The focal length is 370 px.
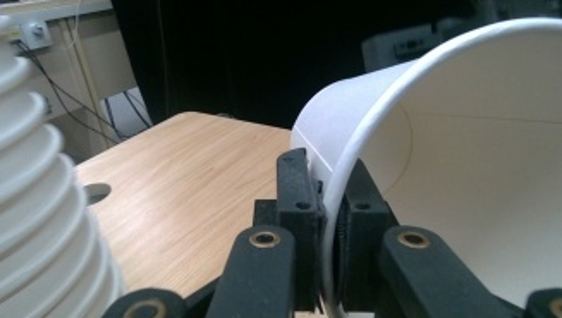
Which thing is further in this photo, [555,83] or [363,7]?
[363,7]

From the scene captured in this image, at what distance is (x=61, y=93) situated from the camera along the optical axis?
1.416m

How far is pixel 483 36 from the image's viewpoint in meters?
0.080

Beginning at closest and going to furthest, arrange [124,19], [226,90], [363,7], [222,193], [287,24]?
[222,193] < [363,7] < [287,24] < [124,19] < [226,90]

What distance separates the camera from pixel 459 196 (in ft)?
0.557

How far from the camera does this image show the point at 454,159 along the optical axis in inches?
6.85

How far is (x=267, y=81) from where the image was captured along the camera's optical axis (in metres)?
1.377

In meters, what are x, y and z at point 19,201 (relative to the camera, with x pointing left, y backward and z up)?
(0.080, -0.112, -0.013)

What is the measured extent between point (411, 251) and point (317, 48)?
1188mm

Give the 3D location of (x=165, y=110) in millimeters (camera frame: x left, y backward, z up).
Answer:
(469, -1513, 196)

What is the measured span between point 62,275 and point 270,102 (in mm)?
1309

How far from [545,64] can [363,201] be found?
0.070m

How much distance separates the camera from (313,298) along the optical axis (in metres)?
0.081

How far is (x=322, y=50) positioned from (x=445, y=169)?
107.3 centimetres

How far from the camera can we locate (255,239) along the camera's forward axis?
0.074 meters

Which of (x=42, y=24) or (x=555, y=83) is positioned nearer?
(x=555, y=83)

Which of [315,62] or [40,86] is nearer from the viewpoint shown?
[315,62]

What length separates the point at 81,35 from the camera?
56.04 inches

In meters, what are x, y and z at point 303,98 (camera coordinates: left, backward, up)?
(-0.079, -1.323, 0.213)

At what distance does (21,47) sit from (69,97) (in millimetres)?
243

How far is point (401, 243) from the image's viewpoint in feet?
0.235

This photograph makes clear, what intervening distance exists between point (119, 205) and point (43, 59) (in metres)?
1.218

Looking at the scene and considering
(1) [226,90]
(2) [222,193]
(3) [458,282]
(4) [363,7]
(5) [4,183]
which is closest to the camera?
(3) [458,282]
